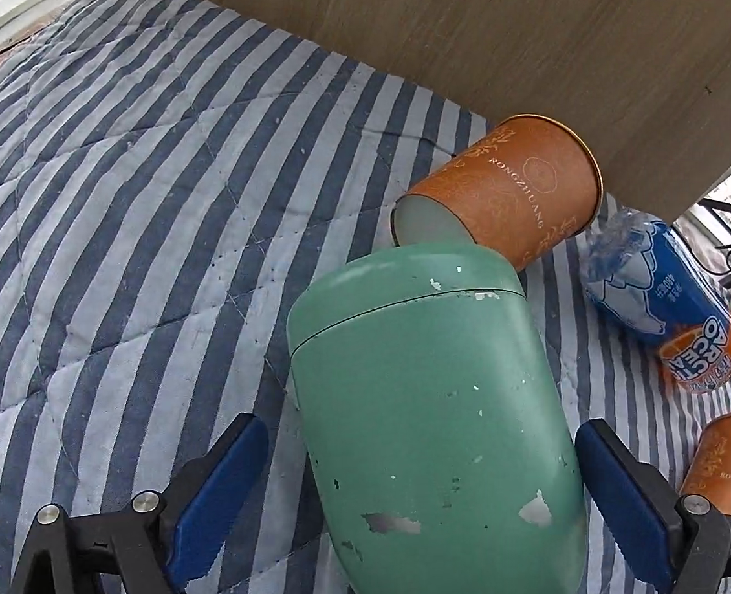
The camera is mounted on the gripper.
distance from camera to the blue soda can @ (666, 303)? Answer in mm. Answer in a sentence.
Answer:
The blue soda can @ (666, 303) sits about 169 mm away.
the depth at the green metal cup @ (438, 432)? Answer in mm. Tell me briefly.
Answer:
80 mm.
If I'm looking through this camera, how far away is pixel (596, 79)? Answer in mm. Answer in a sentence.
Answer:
I'd say 238 mm.
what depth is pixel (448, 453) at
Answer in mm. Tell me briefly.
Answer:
Roughly 78 mm from the viewpoint.
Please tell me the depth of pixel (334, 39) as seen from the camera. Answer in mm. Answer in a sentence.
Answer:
It's about 264 mm away.
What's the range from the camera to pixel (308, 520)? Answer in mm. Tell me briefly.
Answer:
118 mm.
